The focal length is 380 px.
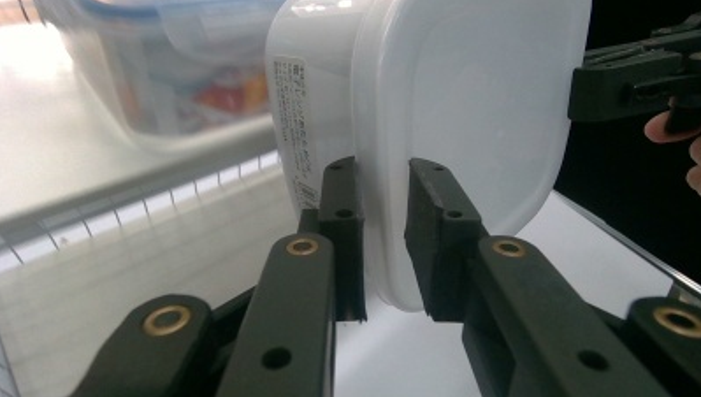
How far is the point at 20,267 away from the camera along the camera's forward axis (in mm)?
314

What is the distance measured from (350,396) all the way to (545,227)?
1.104 ft

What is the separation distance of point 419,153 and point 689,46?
0.149m

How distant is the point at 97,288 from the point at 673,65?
40.0cm

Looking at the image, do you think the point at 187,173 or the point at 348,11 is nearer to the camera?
the point at 348,11

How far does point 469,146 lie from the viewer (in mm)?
162

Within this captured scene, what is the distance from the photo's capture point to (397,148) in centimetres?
11.8

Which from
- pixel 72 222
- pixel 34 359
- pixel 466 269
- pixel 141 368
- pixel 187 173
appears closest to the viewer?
pixel 141 368

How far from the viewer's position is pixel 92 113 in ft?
0.601

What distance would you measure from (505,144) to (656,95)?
0.066 meters

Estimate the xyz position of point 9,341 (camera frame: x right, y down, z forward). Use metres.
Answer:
(-0.244, 0.103, 0.277)

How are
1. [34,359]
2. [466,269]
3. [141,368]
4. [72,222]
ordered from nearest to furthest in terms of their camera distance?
[141,368], [466,269], [72,222], [34,359]

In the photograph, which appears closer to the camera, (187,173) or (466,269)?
(466,269)

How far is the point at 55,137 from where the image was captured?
16.8cm

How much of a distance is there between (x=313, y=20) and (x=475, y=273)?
9.7 cm

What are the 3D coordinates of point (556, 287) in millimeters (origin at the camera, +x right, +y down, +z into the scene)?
(35, 15, 64)

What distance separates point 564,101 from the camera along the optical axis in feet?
0.573

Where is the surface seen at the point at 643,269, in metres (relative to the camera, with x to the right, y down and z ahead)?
(0.371, 0.090, 0.470)

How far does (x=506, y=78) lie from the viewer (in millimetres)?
155

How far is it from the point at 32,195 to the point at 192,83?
74mm

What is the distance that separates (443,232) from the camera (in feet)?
0.270

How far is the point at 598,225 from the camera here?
0.525 meters

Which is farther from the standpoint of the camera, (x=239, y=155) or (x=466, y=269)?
(x=239, y=155)
